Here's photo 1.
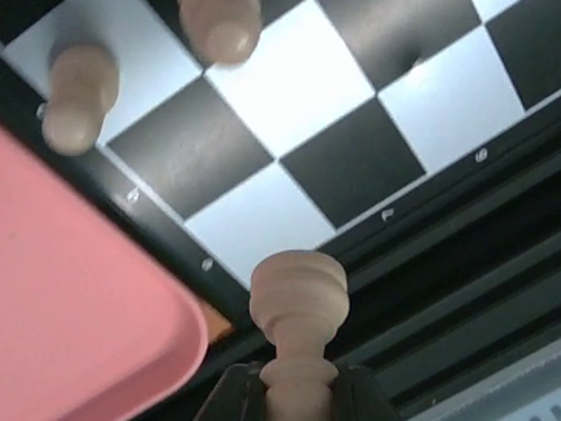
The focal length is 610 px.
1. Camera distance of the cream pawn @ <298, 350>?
9.2 centimetres.
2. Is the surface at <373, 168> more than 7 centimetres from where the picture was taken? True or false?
True.
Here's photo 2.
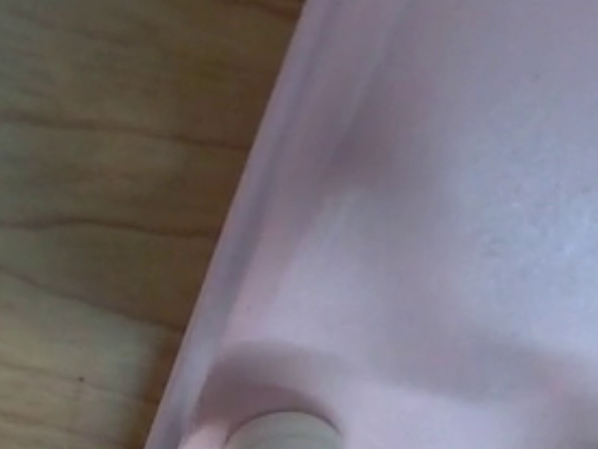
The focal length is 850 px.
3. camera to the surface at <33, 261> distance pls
9.7 centimetres.
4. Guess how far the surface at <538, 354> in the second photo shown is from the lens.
10.4 centimetres.
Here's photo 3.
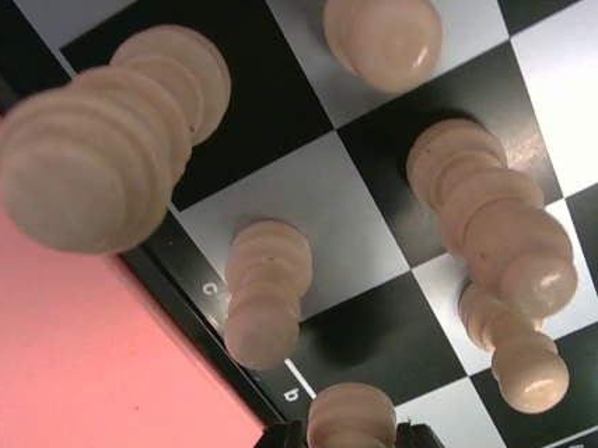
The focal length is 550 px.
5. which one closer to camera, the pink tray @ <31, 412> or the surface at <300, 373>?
The surface at <300, 373>.
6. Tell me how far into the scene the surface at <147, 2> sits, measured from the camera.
8.6 centimetres.
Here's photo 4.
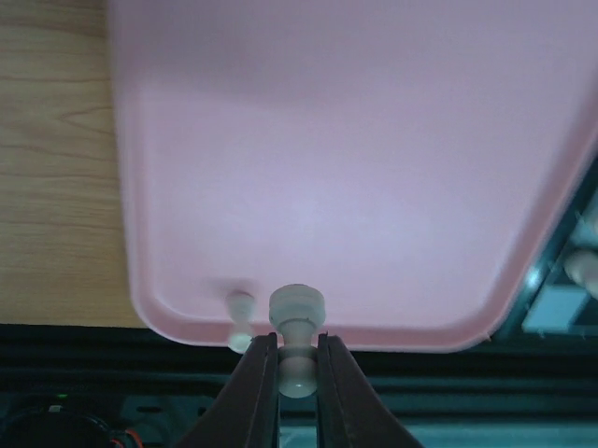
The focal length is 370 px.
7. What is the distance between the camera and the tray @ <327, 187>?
18.5 centimetres.
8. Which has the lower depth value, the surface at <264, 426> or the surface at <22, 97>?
The surface at <264, 426>.
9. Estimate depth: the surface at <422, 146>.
17.9 centimetres.
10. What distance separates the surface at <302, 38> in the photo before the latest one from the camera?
8.8 centimetres.
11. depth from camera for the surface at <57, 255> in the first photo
18.5 centimetres.
